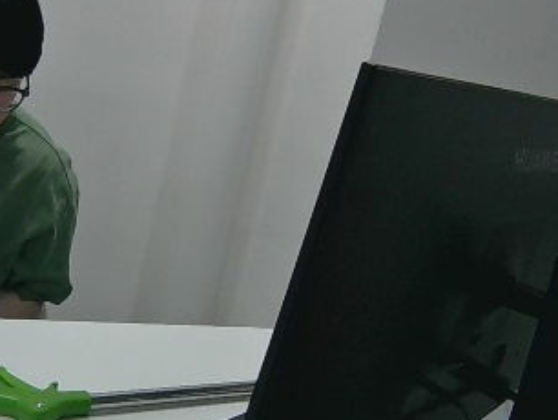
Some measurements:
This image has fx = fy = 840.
The photo places the spot at <431, 256> at a depth of 0.589 m.
The photo places the spot at <270, 136> at a depth of 2.187 m.
The photo places the spot at <546, 17> at a depth of 2.084 m.
The photo places the spot at <310, 227> at a depth of 0.488 m.
The photo places the spot at <30, 198> at a depth of 1.284 m.
The photo places the spot at <436, 249> at a depth of 0.593 m.
The camera's distance to the spot at <537, 340> comes out to 0.673 m.
